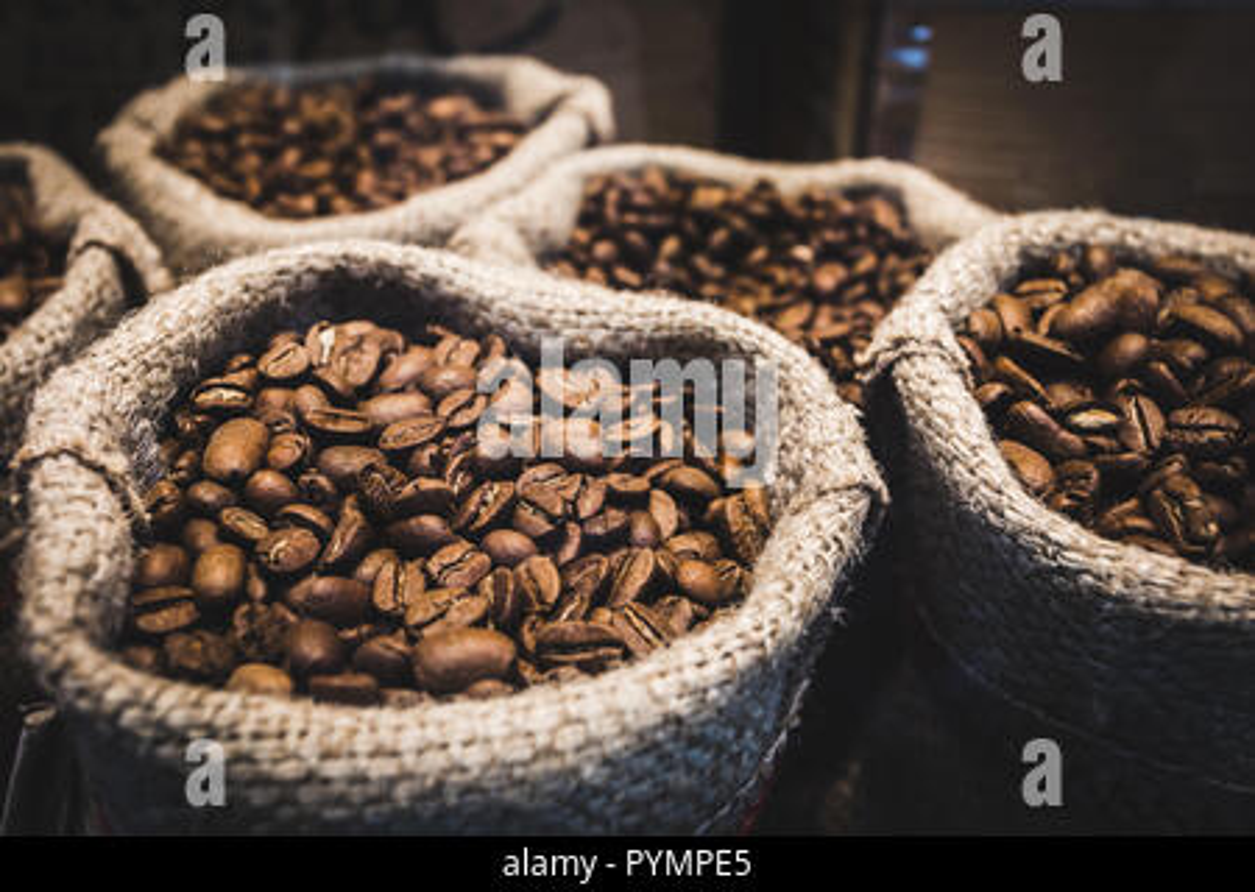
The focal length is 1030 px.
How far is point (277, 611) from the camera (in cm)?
13.7
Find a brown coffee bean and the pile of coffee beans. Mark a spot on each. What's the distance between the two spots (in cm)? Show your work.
Brown coffee bean: at (461, 659), depth ~ 12.9 cm
Pile of coffee beans: at (430, 522), depth ~ 14.6 cm
Offset across the image ~ 1.7 cm
Depth offset = 14.6 - 12.9 = 1.7 cm
Total distance = sqrt(offset across the image**2 + depth offset**2) = sqrt(1.7**2 + 1.7**2) = 2.4 cm
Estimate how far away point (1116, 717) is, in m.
0.147
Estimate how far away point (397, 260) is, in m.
0.180
